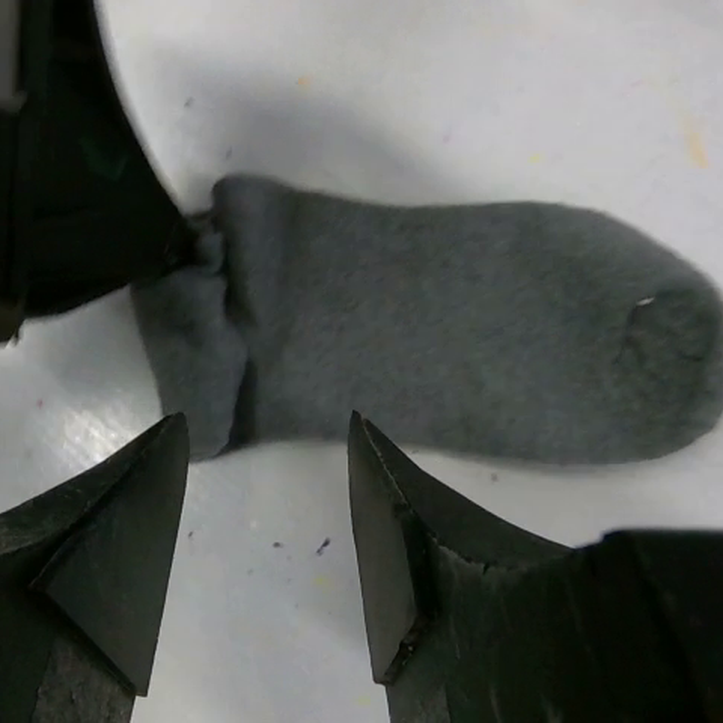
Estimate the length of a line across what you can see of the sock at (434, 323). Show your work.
Actual size ≈ 8.6 cm
Edge pixels: (433, 448), (436, 207)
Apparent size = √((436 − 433)² + (448 − 207)²) = 241 px
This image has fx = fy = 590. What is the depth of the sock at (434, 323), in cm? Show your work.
Depth = focal length × actual size ÷ apparent size = 590 × 8.6 ÷ 241 = 21.1 cm
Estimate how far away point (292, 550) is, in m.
0.207
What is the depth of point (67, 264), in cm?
16.0
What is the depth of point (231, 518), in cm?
21.0
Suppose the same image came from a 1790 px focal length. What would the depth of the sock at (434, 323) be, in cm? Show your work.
Depth = focal length × actual size ÷ apparent size = 1790 × 8.6 ÷ 241 = 63.9 cm
